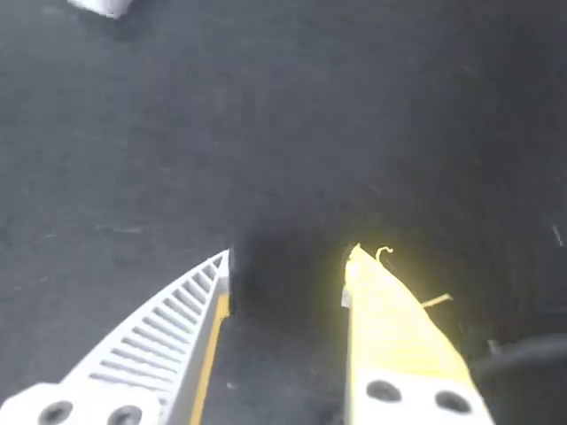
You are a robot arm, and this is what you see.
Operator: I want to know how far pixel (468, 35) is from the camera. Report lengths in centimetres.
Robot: 12.2 cm
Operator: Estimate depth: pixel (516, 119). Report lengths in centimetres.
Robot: 12.5 cm
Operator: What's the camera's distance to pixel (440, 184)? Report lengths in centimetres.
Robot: 12.7 cm
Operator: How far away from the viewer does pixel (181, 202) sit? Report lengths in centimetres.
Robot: 12.7 cm
